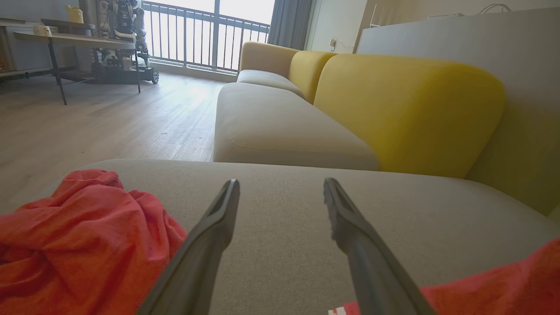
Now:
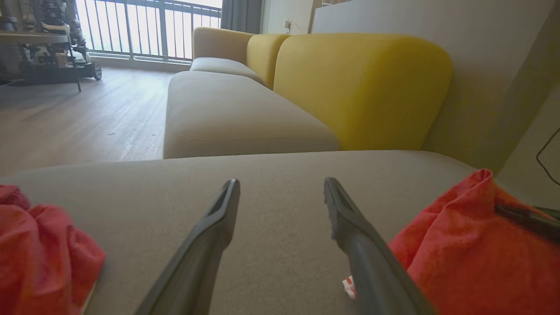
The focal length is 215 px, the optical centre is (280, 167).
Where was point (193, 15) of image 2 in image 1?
[244, 29]
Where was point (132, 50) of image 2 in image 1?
[186, 59]
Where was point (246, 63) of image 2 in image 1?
[288, 77]
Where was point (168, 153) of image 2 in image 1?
[219, 157]
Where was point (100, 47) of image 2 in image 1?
[159, 54]
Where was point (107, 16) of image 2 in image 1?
[168, 27]
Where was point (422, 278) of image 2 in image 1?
[464, 299]
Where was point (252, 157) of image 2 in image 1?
[299, 169]
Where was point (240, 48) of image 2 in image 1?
[284, 63]
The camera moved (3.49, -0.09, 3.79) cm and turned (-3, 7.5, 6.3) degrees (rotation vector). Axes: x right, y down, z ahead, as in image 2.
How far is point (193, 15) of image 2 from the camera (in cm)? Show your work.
In image 1: (244, 29)
Lens distortion: small
Corrected for the turn = (244, 29) rotated by (3, -7.5, -6.3) degrees = (195, 14)
Disparity in x = 195 - 193 = 2 px, too small to triangulate
Depth by eye ~ 310.3 cm
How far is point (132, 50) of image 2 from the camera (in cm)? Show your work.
In image 1: (186, 59)
Lens distortion: small
Corrected for the turn = (186, 59) rotated by (3, -7.5, -6.3) degrees = (133, 50)
Disparity in x = 133 - 132 = 1 px, too small to triangulate
Depth by eye ~ 308.2 cm
